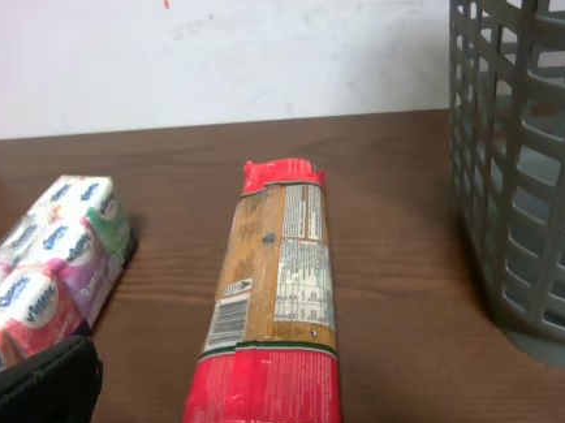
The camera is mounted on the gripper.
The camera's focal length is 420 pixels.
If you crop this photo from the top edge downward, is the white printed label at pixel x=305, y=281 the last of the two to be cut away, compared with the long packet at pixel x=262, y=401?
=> no
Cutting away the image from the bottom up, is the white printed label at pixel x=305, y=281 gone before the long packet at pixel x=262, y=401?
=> no
